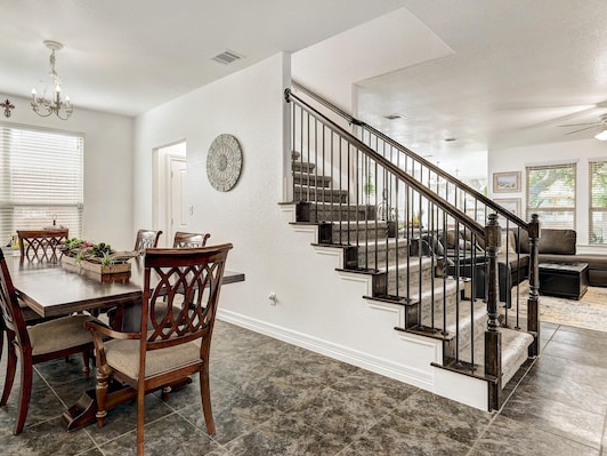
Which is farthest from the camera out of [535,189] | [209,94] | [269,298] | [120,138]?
[535,189]

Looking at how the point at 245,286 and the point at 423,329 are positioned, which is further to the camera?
the point at 245,286

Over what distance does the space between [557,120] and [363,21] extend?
16.3 ft

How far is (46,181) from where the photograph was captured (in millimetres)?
4730

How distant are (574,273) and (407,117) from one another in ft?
10.9

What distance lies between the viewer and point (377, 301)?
2.80 meters

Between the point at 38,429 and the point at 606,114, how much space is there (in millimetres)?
7751

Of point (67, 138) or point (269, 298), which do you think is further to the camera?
point (67, 138)

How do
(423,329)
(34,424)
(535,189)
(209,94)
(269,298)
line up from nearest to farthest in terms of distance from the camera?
1. (34,424)
2. (423,329)
3. (269,298)
4. (209,94)
5. (535,189)

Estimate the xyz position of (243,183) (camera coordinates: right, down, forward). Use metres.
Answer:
(-0.66, -0.48, 3.89)

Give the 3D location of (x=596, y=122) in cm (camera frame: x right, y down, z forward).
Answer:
(490, -177, 643)

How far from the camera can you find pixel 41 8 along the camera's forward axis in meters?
2.57

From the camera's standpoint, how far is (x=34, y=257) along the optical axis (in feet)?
11.7

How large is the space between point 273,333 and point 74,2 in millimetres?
3203

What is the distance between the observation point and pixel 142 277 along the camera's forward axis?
234 cm

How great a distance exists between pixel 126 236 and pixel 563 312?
243 inches

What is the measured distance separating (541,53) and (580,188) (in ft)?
18.1

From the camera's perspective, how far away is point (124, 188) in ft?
18.3

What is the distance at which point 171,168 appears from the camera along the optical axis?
5518 mm

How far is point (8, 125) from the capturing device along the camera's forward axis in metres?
4.38

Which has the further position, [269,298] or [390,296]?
[269,298]

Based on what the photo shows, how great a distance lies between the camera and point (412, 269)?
342 cm

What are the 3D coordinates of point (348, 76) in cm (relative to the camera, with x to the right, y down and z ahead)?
(54, -184, 442)
